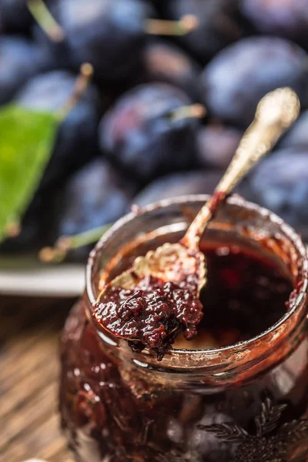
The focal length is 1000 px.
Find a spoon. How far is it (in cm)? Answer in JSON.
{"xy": [240, 164], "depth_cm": 30.8}
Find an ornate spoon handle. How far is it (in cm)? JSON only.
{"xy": [249, 152], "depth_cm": 31.5}
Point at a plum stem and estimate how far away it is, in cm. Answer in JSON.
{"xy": [71, 244], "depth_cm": 37.7}
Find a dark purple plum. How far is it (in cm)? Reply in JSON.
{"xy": [71, 126], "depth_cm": 39.7}
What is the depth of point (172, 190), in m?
0.376
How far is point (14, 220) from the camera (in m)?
0.385
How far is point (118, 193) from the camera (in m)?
0.386
